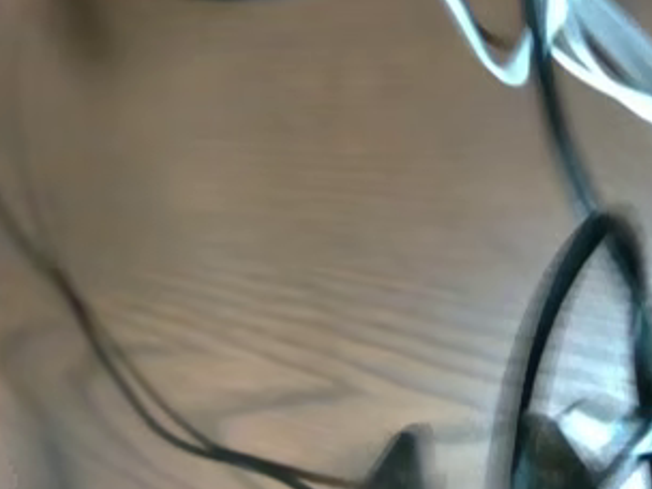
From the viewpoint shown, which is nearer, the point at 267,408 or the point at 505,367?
the point at 505,367

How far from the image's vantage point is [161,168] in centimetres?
35.9

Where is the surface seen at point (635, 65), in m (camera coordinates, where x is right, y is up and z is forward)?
(0.094, 0.055, 0.198)

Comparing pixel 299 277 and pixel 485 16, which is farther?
pixel 299 277

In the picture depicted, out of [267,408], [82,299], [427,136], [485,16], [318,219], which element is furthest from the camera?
[82,299]

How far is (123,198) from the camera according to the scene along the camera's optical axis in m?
0.384

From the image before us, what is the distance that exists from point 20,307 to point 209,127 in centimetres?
21.1

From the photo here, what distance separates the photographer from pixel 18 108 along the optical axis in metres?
0.439

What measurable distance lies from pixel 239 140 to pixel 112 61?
0.319 ft

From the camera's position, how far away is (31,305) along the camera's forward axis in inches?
18.09

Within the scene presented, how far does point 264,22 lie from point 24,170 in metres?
0.211

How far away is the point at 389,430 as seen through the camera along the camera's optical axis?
28.4 centimetres

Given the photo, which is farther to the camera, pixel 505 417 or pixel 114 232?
pixel 114 232

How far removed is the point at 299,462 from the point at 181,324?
93 millimetres

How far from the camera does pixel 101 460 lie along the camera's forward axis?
43.3 centimetres

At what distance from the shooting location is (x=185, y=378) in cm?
36.9

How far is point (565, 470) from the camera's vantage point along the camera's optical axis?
76 millimetres

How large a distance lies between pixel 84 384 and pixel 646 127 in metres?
0.350

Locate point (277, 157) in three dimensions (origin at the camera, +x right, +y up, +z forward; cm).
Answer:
(-1.9, 3.7, 30.6)

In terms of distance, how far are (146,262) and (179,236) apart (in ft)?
0.101

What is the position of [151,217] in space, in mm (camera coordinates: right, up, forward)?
(-84, 13, 370)

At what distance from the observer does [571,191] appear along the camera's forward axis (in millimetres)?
218

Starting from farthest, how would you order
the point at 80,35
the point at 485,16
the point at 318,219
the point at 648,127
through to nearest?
the point at 80,35, the point at 318,219, the point at 485,16, the point at 648,127
